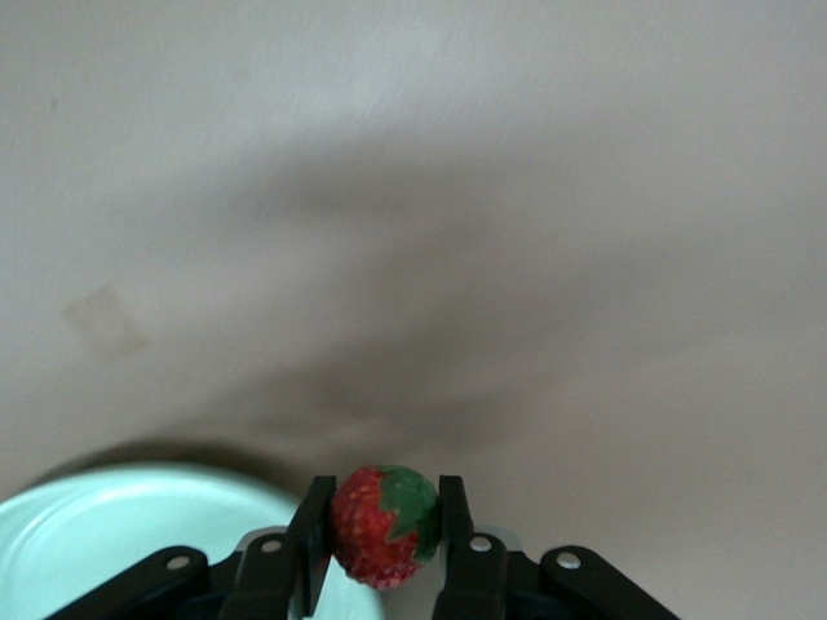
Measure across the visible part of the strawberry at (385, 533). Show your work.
True size ≈ 3.1 cm
Opposite edges: (381, 467), (389, 586)
Apparent size = sqrt((389 - 381)^2 + (586 - 467)^2) = 119 px
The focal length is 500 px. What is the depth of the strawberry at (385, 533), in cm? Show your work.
Distance from the camera = focal length * true size / apparent size = 500 * 3.1 / 119 = 13.0 cm
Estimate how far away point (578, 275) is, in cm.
20.8
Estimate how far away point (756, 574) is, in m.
0.268
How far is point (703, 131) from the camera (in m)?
0.193
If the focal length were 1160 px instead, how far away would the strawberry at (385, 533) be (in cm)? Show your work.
Distance from the camera = focal length * true size / apparent size = 1160 * 3.1 / 119 = 30.2 cm
